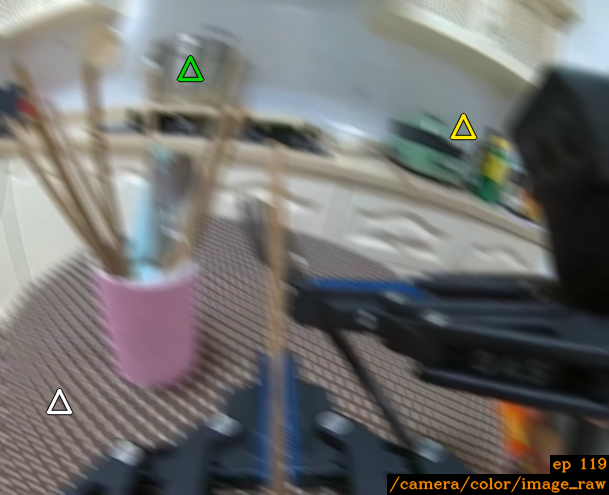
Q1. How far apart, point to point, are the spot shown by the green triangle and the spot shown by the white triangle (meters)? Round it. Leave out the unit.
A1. 0.90

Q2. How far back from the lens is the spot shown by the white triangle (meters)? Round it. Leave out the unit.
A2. 0.16

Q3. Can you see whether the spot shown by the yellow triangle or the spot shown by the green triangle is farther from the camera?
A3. spot shown by the yellow triangle

